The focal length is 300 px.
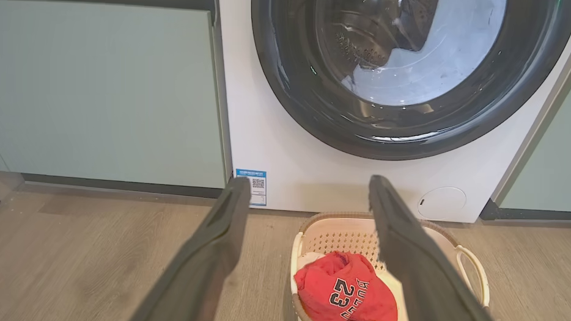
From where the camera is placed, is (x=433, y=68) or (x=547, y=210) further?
(x=547, y=210)

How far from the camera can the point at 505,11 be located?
1.348ft

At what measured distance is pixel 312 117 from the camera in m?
0.543

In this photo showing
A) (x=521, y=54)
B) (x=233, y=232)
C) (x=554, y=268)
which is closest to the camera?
(x=233, y=232)

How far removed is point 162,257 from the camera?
683 millimetres

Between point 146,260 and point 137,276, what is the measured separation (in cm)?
3.6

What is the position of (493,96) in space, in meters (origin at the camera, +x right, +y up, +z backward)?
(0.355, 0.109, -0.474)

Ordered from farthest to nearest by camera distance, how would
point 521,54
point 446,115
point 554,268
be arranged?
1. point 554,268
2. point 446,115
3. point 521,54

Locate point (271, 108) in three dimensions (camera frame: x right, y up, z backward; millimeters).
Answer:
(-27, 99, -581)

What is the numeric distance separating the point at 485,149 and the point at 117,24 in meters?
0.725

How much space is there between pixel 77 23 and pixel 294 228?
58.7 centimetres

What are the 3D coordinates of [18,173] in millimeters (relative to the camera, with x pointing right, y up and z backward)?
(-673, -33, -810)

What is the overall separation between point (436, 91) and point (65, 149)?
0.785m

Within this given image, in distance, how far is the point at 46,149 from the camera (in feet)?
2.324

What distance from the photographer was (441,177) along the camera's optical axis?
25.09 inches

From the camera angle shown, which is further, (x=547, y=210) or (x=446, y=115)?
(x=547, y=210)

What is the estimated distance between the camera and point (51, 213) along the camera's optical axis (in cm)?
78.2

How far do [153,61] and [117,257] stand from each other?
0.425 metres

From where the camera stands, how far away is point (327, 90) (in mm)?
532

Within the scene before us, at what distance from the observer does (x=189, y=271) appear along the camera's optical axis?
2.94 inches

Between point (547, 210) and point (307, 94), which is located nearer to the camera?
point (307, 94)

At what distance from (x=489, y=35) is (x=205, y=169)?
2.007 feet

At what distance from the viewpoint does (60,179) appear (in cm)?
77.5
